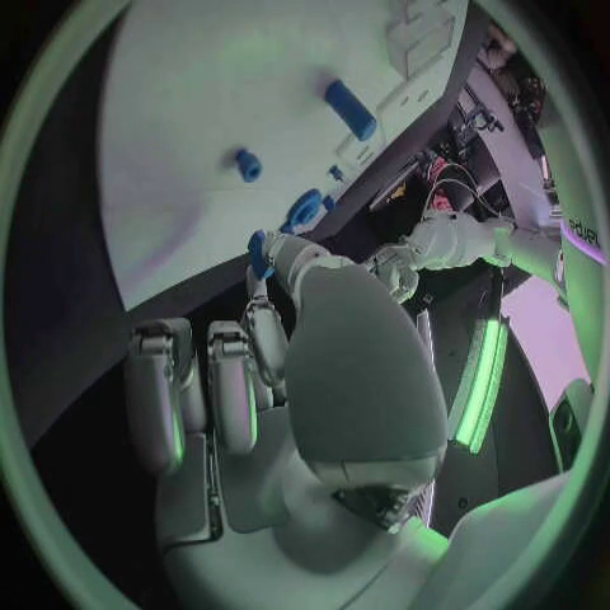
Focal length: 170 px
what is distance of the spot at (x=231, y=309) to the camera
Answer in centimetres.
34.5 centimetres
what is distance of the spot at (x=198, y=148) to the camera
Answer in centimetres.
6.4 centimetres
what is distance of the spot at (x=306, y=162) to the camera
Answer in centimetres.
15.6 centimetres
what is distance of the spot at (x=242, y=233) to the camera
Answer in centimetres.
19.6 centimetres
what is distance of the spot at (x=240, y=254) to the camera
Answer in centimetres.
24.4 centimetres
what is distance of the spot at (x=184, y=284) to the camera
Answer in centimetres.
18.7 centimetres
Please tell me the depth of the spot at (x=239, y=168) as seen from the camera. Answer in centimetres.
8.7 centimetres
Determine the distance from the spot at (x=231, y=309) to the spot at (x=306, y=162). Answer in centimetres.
27.3 centimetres
